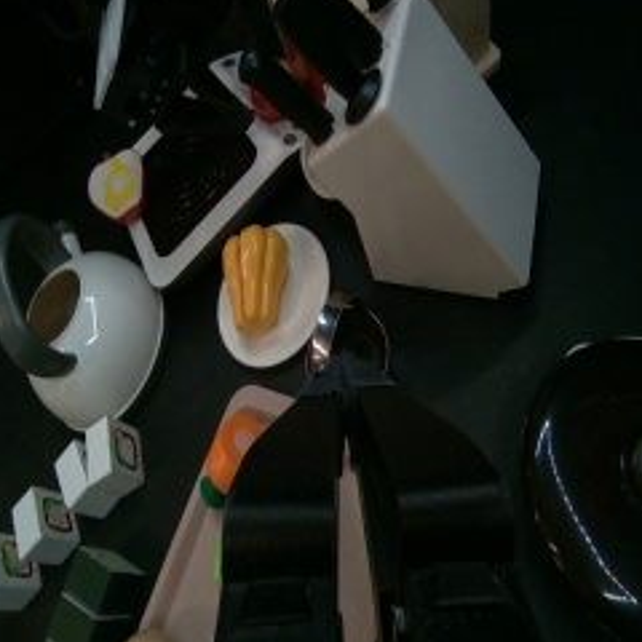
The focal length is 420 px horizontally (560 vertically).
At what distance from the camera does the knife block at (432, 132) appear?
8.4 in.
What distance is the black pan at (608, 466) from the camera at?
8.5 in.
Depth to the pink tray at (255, 397), please.
12.1 in.
